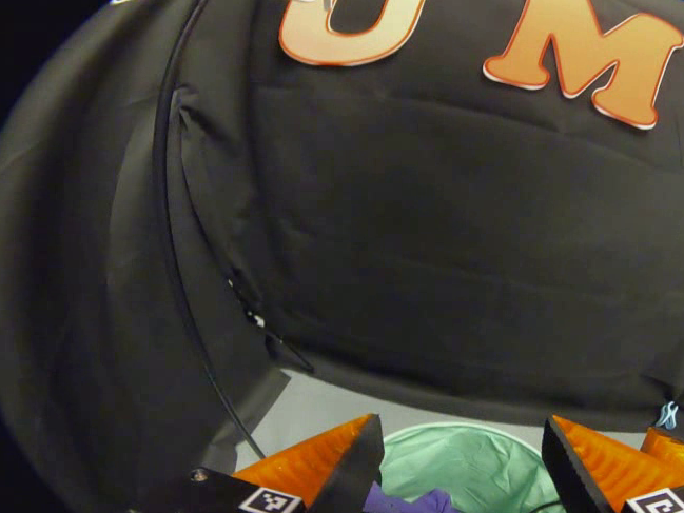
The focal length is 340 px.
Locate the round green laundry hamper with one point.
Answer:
(495, 471)

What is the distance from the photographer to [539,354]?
2.275 feet

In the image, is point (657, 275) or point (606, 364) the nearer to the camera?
point (657, 275)

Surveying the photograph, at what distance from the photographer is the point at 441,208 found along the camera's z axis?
2.083 feet

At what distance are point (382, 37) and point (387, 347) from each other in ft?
2.68

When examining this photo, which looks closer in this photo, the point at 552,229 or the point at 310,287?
the point at 552,229

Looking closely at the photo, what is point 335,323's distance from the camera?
0.88 meters

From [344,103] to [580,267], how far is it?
24.32 inches

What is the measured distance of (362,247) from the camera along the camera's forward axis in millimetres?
746

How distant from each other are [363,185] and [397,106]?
19.3 cm

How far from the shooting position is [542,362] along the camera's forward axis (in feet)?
2.30

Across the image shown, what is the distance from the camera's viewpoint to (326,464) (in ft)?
0.37

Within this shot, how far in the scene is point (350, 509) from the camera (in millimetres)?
101

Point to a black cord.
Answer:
[169,244]

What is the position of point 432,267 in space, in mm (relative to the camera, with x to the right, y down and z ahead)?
(193, 25, 700)

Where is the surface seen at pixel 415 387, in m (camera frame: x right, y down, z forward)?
(0.184, 0.410, 0.852)

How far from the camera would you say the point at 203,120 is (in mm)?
712

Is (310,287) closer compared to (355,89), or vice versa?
(355,89)

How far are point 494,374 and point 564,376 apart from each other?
19.6cm
